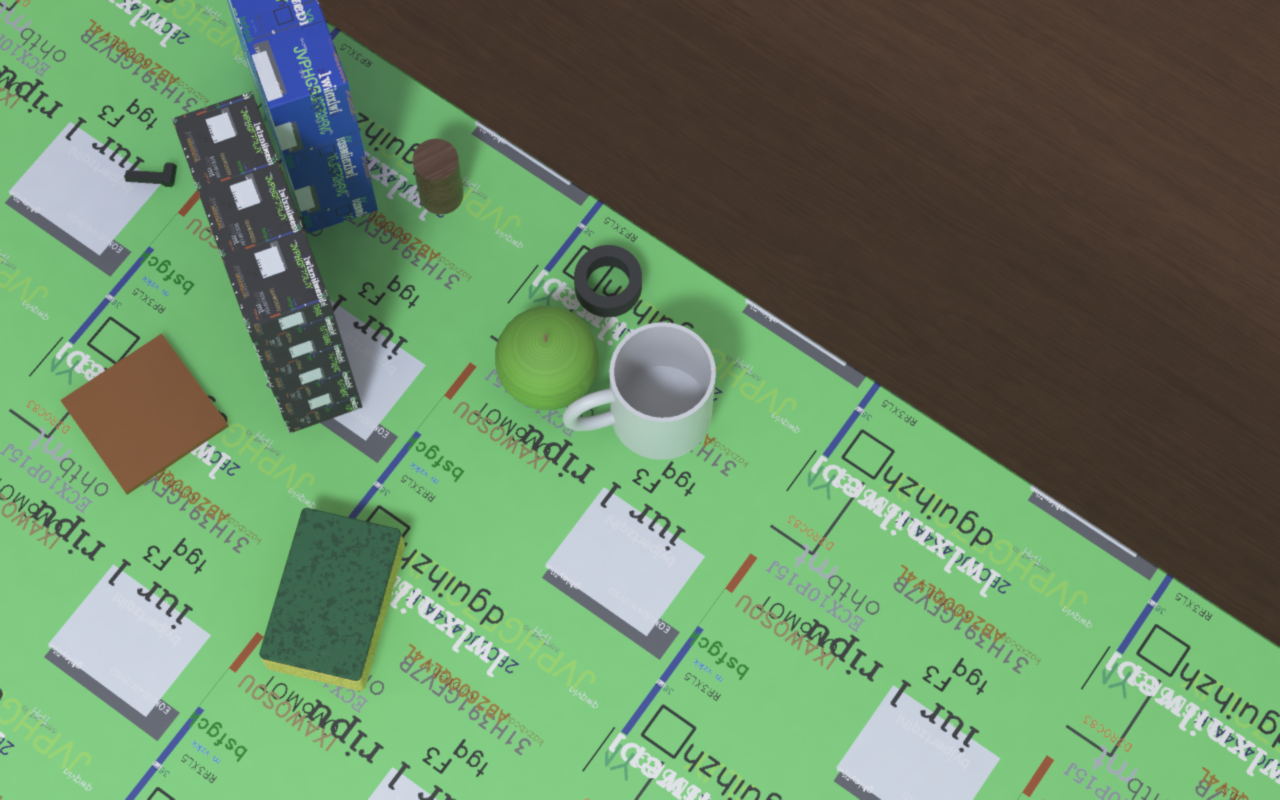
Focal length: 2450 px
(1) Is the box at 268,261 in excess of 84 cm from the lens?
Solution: yes
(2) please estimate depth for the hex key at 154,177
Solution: 183 cm
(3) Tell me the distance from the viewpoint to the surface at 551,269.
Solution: 182 cm
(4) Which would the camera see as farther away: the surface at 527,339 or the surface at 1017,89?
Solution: the surface at 1017,89
